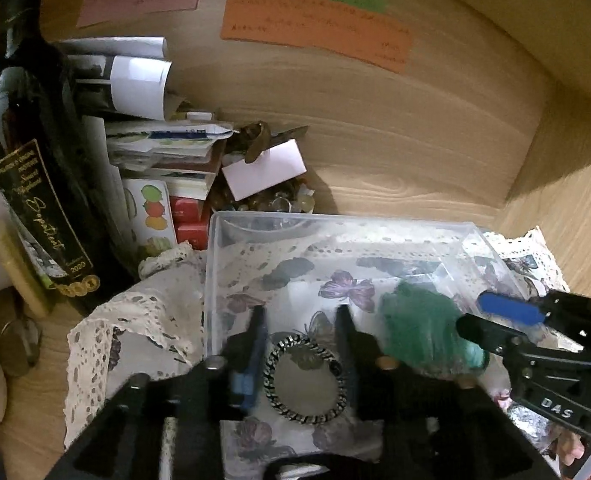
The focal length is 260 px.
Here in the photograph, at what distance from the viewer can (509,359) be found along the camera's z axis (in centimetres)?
9.8

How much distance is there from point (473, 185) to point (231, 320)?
419 millimetres

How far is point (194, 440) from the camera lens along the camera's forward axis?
4.8 cm

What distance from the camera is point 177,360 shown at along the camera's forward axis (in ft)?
0.520

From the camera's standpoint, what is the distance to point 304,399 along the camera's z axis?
155mm

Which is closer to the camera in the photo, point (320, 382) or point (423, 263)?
point (320, 382)

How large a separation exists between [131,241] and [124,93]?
12.4cm

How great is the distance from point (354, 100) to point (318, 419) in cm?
30.6

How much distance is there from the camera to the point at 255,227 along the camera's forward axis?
192mm

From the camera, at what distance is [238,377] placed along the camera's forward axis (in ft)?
0.255

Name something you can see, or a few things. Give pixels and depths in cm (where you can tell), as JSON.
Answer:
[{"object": "clear plastic box", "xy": [388, 232]}, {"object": "dark wine bottle", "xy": [33, 163]}, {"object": "wooden panel", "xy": [388, 142], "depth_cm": 30.3}, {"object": "black-and-white hair tie", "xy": [302, 381]}]

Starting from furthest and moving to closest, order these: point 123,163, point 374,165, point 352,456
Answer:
point 374,165 → point 123,163 → point 352,456

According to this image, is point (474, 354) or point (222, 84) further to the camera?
point (222, 84)

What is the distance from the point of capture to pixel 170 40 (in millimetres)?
185

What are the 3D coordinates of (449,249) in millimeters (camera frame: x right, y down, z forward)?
(175, 10, 262)

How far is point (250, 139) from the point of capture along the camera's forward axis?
233 millimetres

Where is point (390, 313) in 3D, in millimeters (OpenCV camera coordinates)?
(76, 59, 197)

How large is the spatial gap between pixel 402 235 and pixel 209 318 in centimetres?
18.2
